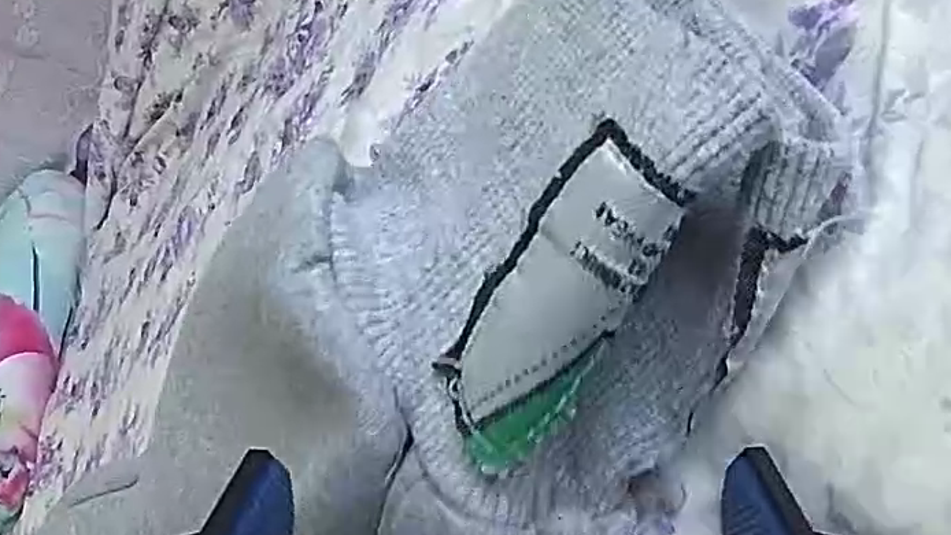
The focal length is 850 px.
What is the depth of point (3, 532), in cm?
75.3
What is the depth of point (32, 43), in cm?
86.2
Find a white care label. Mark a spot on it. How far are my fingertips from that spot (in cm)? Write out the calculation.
Where the fingertips would meet: at (519, 484), depth ≈ 12.9 cm
White care label: at (576, 277), depth ≈ 10.5 cm
Ahead = object depth - fingertip depth = 10.5 - 12.9 = -2.4 cm
Right of the fingertips ≈ 0.7 cm
Down from the fingertips ≈ -3.3 cm
Total distance = √(ahead² + right² + down²) = √((-2.4)² + 0.7² + (-3.3)²) = 4.1 cm
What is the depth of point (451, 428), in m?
0.12
